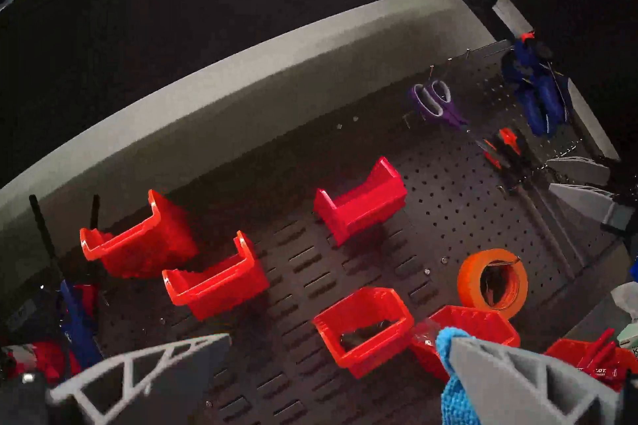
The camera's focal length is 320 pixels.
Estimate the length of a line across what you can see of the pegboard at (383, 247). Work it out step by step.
Real size ≈ 63.5 cm
Edge pixels: (210, 389), (488, 163)
Apparent size = √((488 − 210)² + (389 − 163)²) = 358 px
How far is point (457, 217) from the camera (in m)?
0.573
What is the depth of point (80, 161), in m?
0.621
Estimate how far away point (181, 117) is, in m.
0.658
